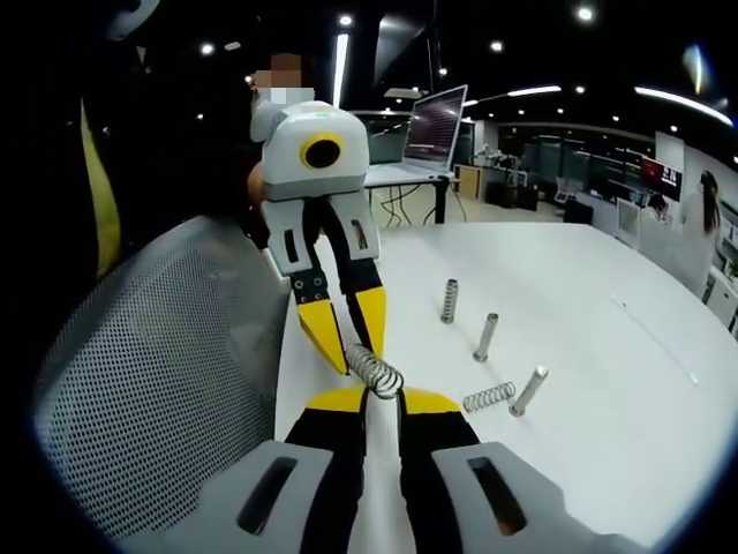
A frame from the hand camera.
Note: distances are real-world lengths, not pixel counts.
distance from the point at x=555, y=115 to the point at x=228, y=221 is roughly 593.6 cm
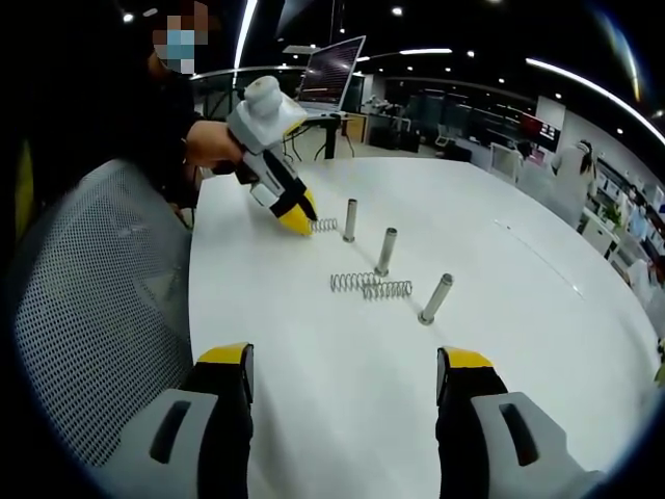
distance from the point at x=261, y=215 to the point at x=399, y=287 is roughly 24.2 cm
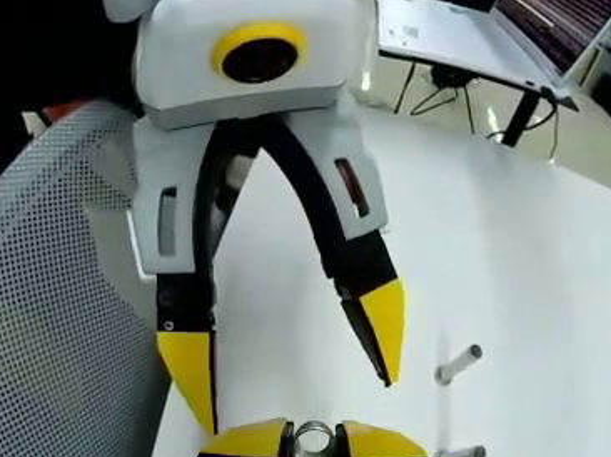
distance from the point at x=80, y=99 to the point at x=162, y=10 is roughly 18.1 cm
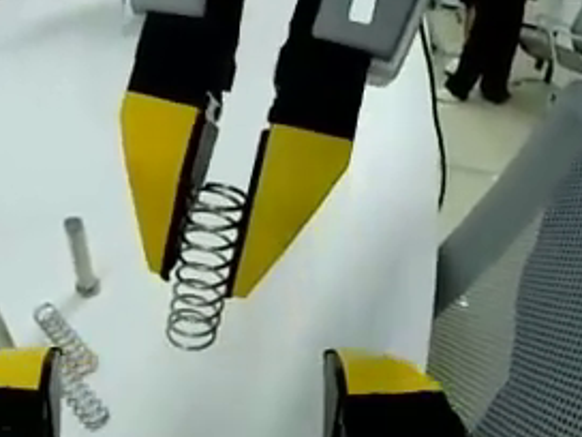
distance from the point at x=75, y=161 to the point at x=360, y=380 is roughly 37.6 cm
